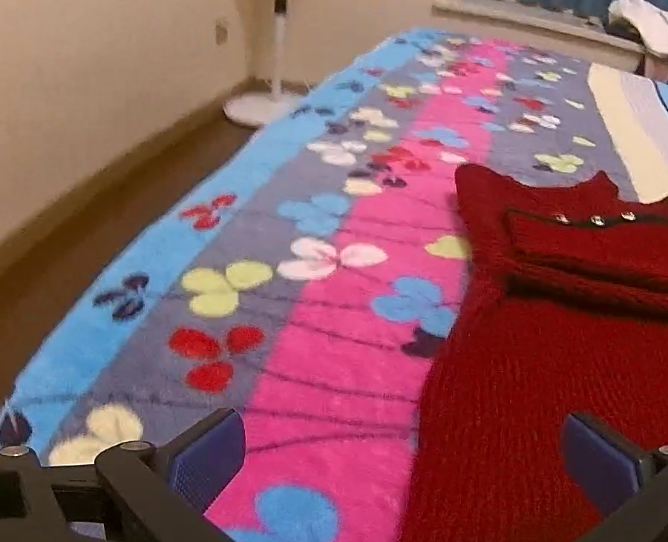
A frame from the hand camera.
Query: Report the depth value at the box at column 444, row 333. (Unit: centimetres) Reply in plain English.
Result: No box in view, so I can't say.
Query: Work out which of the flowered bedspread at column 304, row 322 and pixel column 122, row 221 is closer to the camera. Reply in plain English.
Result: Measured from the camera, the closer of the flowered bedspread at column 304, row 322 and pixel column 122, row 221 is the flowered bedspread at column 304, row 322.
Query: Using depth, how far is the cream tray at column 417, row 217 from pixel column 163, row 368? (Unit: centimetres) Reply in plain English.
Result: I'd need a view that shows the cream tray, and this one doesn't.
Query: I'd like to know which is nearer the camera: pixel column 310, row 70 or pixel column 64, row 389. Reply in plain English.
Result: From the camera's viewpoint, the closer of pixel column 310, row 70 and pixel column 64, row 389 is pixel column 64, row 389.
